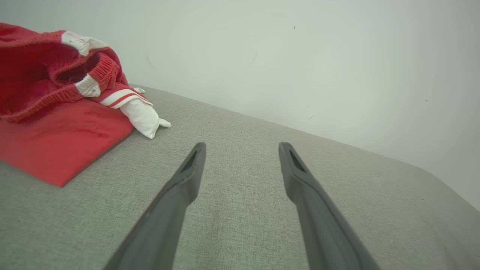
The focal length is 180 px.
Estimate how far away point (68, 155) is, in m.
0.176
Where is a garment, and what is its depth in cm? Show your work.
Location: (56, 113)
Endpoints: (75, 33), (75, 174)
Size in pixels = 174 - 33 = 141 px
True size ≈ 13.4 cm
Depth = focal length * true size / size in pixels = 180 * 13.4 / 141 = 17.1 cm
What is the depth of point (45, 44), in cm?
14.5
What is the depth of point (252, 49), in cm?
53.4
